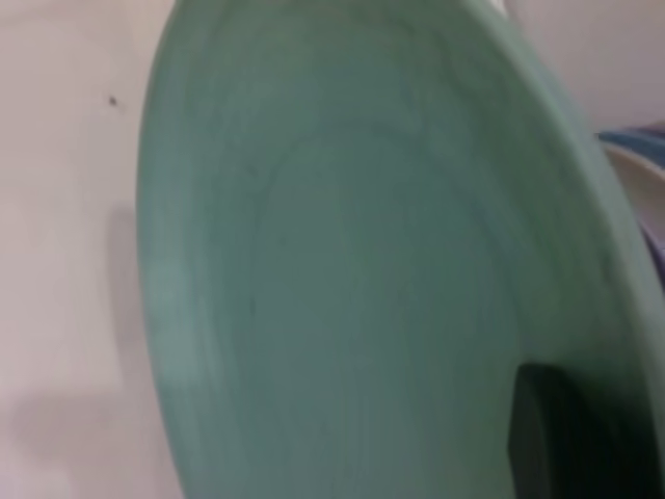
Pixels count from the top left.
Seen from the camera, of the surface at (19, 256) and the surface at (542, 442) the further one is the surface at (19, 256).
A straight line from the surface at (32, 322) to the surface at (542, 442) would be 30.8 cm long.
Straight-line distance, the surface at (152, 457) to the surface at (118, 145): 18.3 cm.
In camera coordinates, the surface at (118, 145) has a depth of 38.1 cm.
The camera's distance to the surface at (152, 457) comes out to 35.4 cm.
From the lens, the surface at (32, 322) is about 34.1 cm away.
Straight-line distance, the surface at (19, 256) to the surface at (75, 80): 11.0 cm.
